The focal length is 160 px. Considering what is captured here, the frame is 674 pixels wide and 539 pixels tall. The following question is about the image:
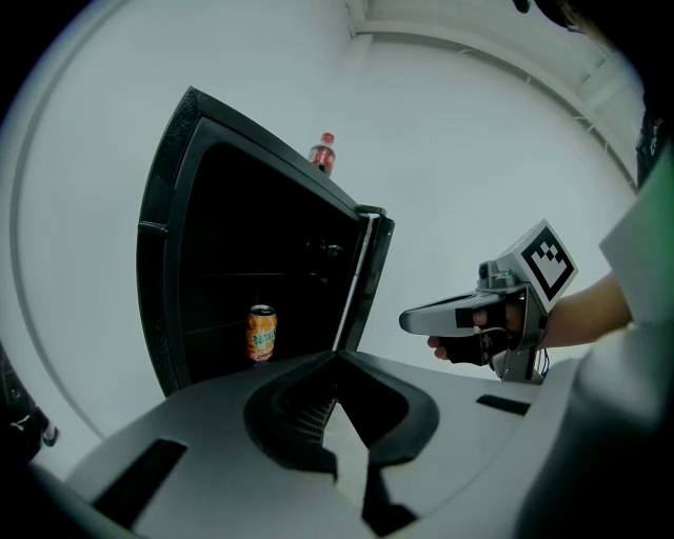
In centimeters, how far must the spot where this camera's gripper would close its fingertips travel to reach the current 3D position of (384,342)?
74.3

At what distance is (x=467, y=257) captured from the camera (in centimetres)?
59.0

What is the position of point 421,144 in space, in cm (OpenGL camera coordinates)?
(41.3, 61.6, -60.8)

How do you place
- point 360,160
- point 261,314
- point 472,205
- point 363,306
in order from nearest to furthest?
point 261,314, point 363,306, point 472,205, point 360,160

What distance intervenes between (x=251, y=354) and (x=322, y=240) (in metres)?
0.301

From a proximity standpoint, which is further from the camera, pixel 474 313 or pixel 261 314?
pixel 261 314

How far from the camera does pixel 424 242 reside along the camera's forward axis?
2.139 feet

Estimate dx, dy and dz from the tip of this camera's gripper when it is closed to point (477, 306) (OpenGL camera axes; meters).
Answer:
(0.114, 0.021, -0.001)

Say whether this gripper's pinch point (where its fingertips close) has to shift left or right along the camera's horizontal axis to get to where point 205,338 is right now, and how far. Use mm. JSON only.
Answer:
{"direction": "left", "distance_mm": 374}

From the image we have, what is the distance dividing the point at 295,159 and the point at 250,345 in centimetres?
35.0

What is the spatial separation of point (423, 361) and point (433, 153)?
3.374 feet

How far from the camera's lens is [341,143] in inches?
28.30

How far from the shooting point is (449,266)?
2.040ft

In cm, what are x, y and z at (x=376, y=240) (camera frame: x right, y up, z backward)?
(9.0, 6.8, -36.1)

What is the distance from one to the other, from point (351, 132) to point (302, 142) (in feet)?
1.333

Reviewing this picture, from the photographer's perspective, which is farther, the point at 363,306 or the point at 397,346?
the point at 397,346

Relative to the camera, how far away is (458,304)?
12.1 centimetres

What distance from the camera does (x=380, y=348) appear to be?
753 millimetres

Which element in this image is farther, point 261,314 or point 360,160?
point 360,160

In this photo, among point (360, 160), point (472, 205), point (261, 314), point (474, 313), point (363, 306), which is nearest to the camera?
point (474, 313)

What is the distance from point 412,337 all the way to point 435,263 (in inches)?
14.39

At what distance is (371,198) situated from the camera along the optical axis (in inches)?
28.02

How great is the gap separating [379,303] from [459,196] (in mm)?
629

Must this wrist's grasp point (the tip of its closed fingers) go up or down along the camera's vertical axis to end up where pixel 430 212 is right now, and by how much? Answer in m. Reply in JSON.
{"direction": "up", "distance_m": 0.313}

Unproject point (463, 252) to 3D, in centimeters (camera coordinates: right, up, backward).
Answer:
(55.9, 7.8, -59.5)

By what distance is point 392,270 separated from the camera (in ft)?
2.328

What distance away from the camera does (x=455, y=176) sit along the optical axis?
0.574m
